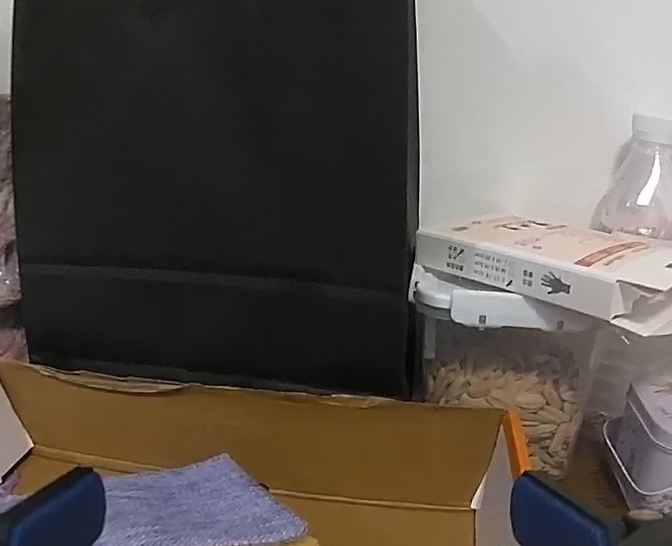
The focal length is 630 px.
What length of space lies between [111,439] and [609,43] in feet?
1.358

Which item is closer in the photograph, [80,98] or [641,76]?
[80,98]

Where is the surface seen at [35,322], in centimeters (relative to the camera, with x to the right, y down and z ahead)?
(-19.9, 3.0, 38.0)

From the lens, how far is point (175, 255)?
0.349m

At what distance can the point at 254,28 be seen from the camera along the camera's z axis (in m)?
0.302

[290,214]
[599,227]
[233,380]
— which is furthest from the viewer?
[599,227]

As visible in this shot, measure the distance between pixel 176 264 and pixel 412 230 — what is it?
0.134m

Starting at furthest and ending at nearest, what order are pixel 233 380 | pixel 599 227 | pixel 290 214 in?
pixel 599 227, pixel 233 380, pixel 290 214

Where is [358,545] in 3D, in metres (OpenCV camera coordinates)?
(0.013, 0.143, 0.306)

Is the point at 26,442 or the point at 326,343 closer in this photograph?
the point at 326,343

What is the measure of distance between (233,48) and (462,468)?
25.3 cm

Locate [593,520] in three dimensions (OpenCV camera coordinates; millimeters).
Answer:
(44, 41, 94)

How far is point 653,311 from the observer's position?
286 mm

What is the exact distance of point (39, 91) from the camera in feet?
1.117

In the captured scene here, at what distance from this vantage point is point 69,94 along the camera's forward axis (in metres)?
0.337

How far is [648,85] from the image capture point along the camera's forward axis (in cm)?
37.4

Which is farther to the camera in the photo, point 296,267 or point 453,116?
point 453,116

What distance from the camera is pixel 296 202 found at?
321mm

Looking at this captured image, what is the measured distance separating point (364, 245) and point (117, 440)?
19.3 centimetres

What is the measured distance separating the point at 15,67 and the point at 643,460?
0.444 meters

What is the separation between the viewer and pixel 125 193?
34.5cm

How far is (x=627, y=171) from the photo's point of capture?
0.372 meters

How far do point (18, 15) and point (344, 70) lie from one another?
0.214 meters
